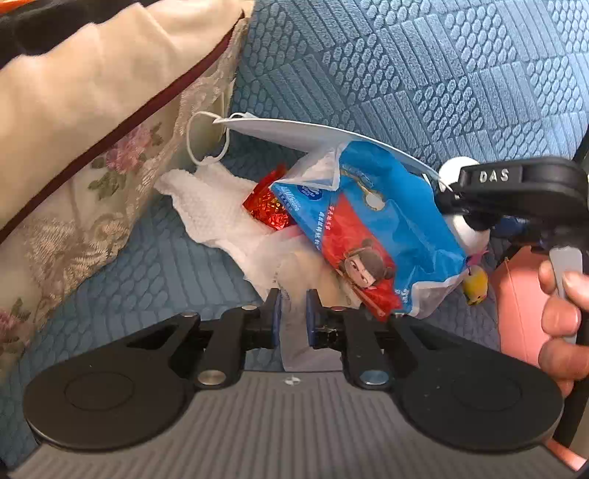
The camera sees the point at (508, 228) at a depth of 18.8 centimeters.
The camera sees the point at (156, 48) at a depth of 13.4 centimeters.
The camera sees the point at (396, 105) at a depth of 22.7 centimeters.
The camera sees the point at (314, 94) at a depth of 23.7 centimeters.
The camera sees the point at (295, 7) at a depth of 18.4 centimeters.
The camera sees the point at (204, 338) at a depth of 8.5 centimeters.
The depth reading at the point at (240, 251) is 19.5 centimeters.
